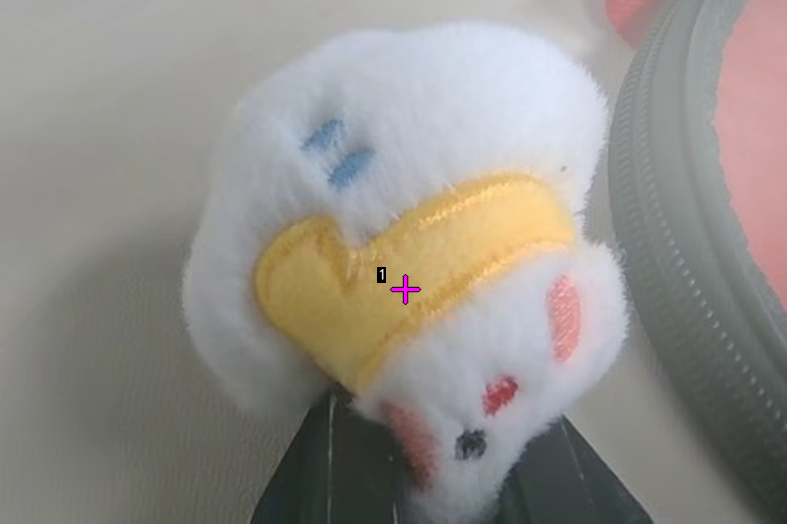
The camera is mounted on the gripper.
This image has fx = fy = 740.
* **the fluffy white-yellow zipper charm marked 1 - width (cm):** 4.5
